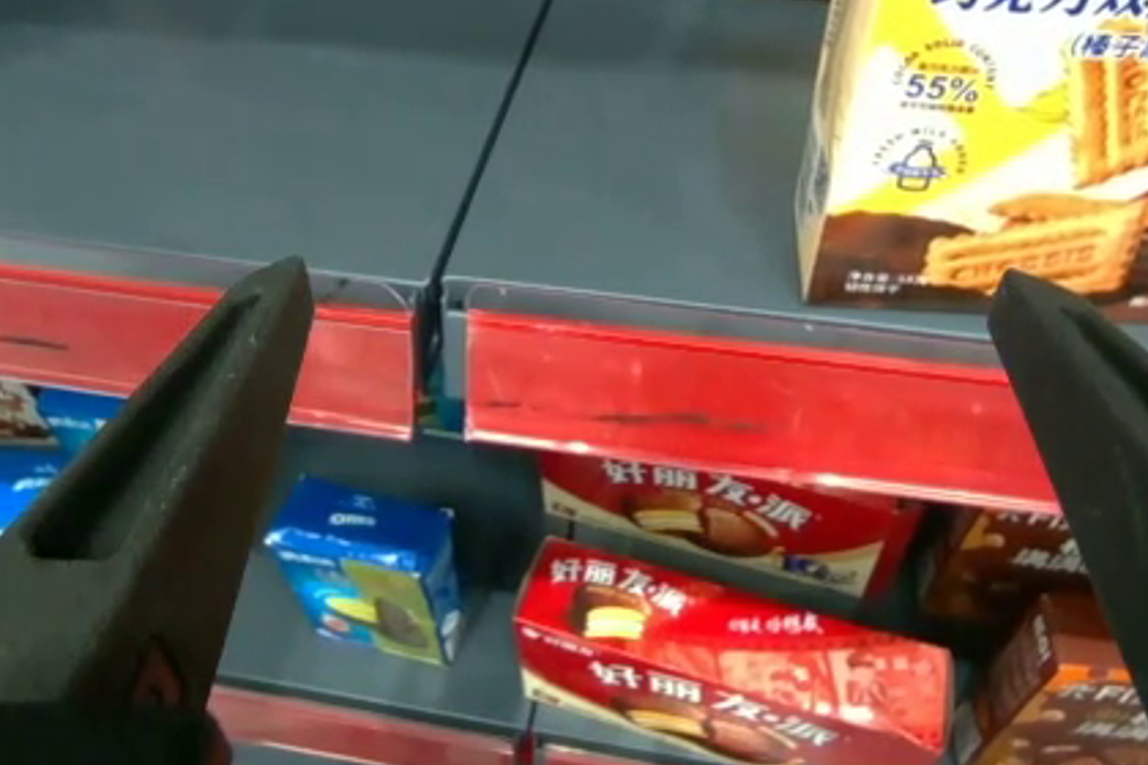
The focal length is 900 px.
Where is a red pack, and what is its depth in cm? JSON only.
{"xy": [736, 648], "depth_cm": 50.4}
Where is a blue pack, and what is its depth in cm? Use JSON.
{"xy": [367, 577], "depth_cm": 54.7}
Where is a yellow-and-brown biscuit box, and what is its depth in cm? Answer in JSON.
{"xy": [1094, 75], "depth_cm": 19.5}
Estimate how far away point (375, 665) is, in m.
0.611
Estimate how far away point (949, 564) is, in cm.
56.8
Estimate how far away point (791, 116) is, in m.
0.319
